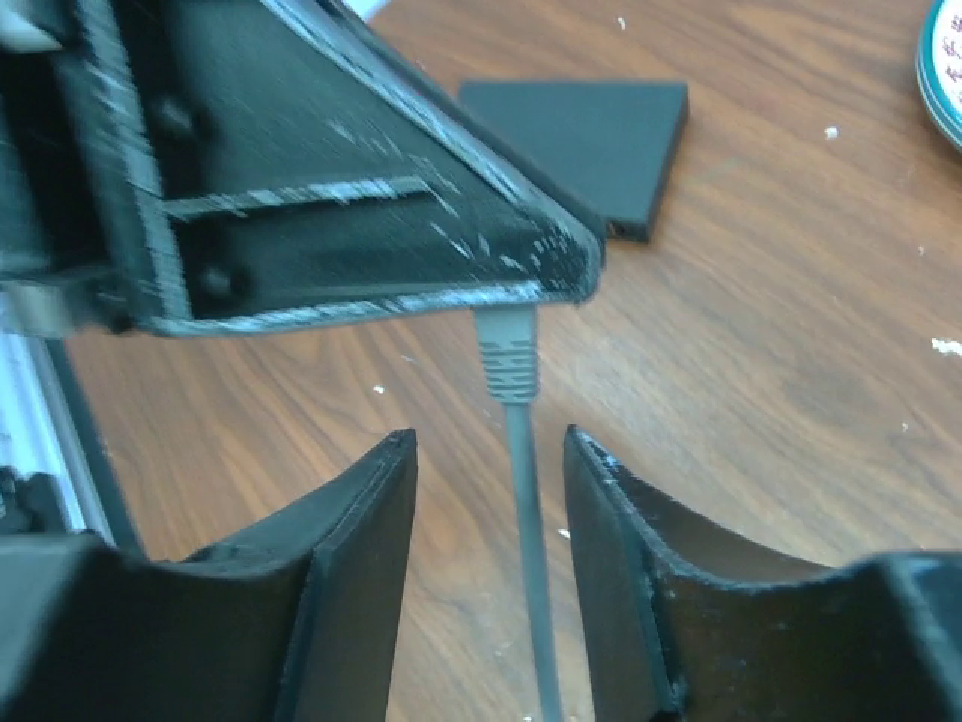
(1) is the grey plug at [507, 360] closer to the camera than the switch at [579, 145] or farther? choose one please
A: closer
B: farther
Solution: A
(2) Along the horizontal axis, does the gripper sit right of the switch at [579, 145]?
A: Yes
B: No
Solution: B
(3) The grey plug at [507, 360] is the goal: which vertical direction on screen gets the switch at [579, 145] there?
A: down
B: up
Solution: A
